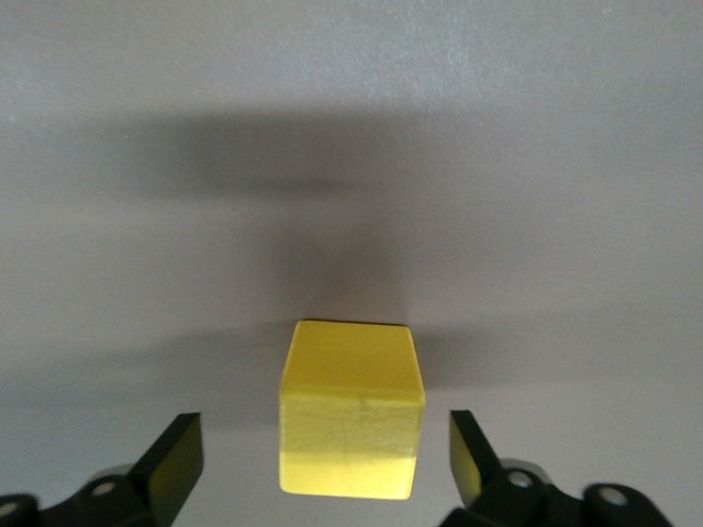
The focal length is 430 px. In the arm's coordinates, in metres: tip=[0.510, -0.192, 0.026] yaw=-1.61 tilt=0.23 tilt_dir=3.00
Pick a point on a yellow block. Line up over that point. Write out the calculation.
Yellow block: pixel (349, 412)
Going straight down, the gripper lands at: (326, 419)
Gap right in the picture ≈ 0.009 m
Gap up in the picture ≈ 0.019 m
Picture right, in the arm's axes = (cos(yaw), sin(yaw)) = (cos(-1.61), sin(-1.61)) = (-0.039, -0.999)
Picture up, in the arm's axes = (-sin(yaw), cos(yaw)) = (0.999, -0.039)
Move = gap right * picture right + gap up * picture up = 0.009 * (-0.039, -0.999) + 0.019 * (0.999, -0.039) = (0.019, -0.010) m
Target = tip + move = (0.510, -0.192) + (0.019, -0.010) = (0.529, -0.202) m
Distance to move = sqrt(0.019^2 + (-0.010)^2) = 0.021 m
Lined up to begin with (within 0.02 m)? 0.021 >= 0.02, so no
